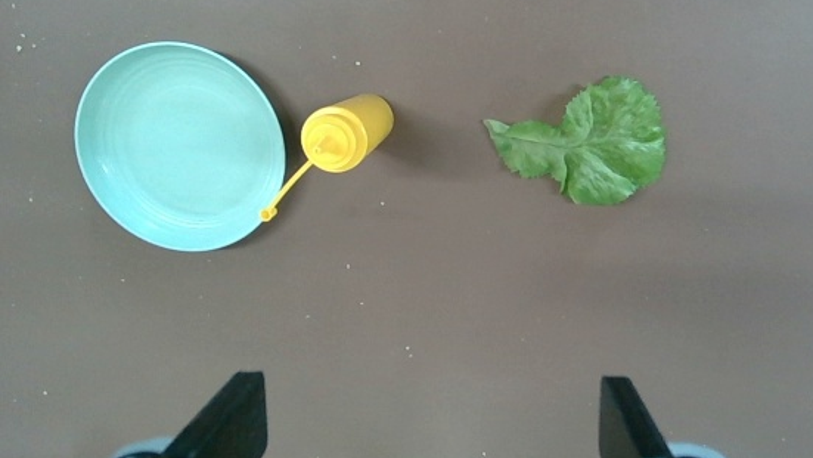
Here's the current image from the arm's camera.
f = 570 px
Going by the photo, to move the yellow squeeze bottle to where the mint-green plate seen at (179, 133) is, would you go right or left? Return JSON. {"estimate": "left"}
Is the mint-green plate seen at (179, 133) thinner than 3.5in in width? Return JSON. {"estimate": false}
